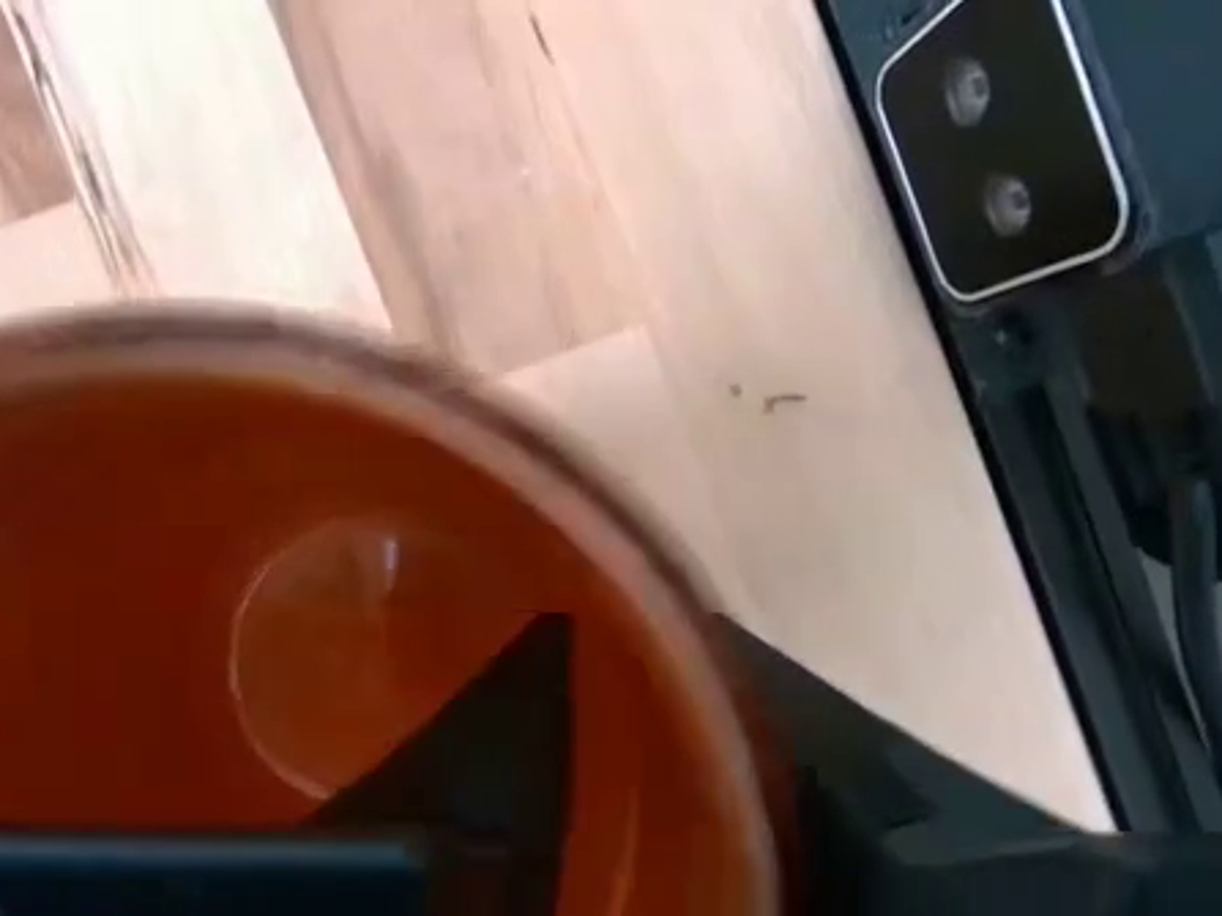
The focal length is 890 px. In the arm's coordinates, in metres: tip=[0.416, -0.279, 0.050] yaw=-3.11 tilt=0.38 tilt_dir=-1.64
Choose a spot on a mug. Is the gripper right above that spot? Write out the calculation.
Mug: at (296, 575)
Where the gripper would land: (606, 613)
Offset right in the picture ≈ -0.054 m
Offset up in the picture ≈ 0.008 m
Picture right, in the arm's axes = (cos(yaw), sin(yaw)) = (cos(-3.11), sin(-3.11)) = (-1.000, -0.032)
Picture up, in the arm's axes = (-sin(yaw), cos(yaw)) = (0.032, -1.000)
Move = offset right · picture right + offset up · picture up = -0.054 · (-1.000, -0.032) + 0.008 · (0.032, -1.000) = (0.054, -0.006) m
New position = tip + move = (0.416, -0.279) + (0.054, -0.006) = (0.470, -0.285) m
Length of the move = √(0.054² + (-0.006)²) = 0.054 m
Lined up (within 0.02 m)? 0.054 ≥ 0.02, so no
